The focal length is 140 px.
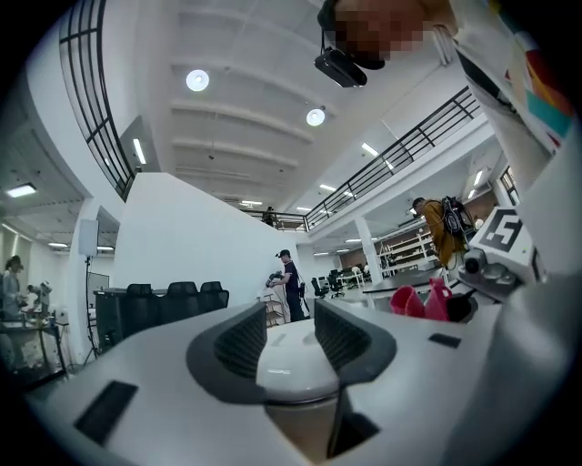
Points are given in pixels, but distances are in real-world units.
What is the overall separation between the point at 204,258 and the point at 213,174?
5250mm

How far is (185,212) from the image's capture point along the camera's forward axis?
2591 millimetres

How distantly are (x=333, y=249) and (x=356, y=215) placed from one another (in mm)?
4483

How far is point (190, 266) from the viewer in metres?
2.33

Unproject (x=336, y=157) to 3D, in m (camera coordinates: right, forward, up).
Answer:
(2.126, 5.657, 3.482)

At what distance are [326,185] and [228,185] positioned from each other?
5.57 meters

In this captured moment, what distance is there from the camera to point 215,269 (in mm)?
2559

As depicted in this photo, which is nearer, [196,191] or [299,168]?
[196,191]

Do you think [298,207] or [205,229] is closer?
[205,229]

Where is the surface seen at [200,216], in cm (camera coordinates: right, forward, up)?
(-200.2, 274.6, 37.8)

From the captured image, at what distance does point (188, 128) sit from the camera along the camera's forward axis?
375.3 cm

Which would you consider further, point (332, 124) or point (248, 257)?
point (332, 124)

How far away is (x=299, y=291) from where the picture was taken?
8.113 feet

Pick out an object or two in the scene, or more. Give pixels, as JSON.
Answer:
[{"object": "white kettle", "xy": [292, 369]}]

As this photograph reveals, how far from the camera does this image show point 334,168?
6.51 metres

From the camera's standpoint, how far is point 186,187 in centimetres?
276.0

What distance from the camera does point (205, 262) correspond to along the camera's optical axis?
2.51 metres

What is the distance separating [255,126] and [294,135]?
1655 mm
